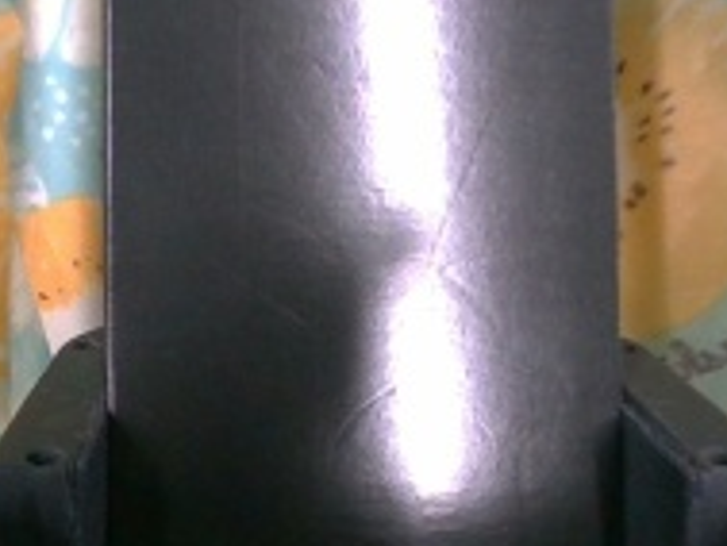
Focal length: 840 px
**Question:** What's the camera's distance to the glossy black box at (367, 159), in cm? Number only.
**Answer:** 8.7

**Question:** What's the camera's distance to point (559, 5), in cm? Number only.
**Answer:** 9.1

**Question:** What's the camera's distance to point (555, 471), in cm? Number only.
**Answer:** 8.4

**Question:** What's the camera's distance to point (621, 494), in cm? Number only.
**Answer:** 8.5

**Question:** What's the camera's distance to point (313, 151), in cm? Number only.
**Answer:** 8.6

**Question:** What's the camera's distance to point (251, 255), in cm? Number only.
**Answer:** 8.4

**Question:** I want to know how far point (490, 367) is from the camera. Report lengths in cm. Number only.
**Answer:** 8.5

